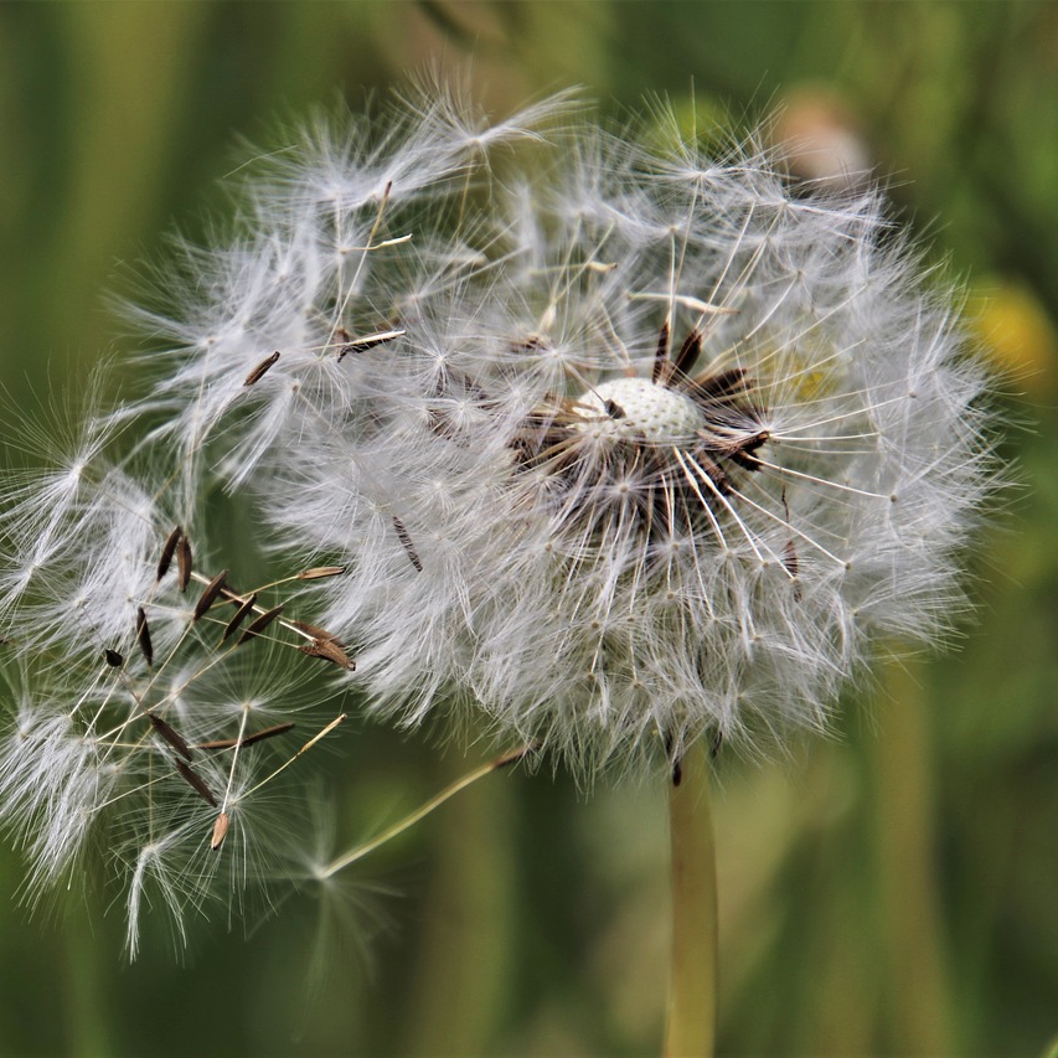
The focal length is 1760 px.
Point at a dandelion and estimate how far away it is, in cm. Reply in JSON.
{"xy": [557, 440], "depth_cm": 8.1}
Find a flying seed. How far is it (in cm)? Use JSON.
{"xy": [246, 739], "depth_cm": 8.4}
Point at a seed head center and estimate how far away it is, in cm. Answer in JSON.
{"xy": [640, 413], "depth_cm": 7.9}
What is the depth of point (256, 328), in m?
0.089
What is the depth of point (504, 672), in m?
0.078
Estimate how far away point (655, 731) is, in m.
0.080
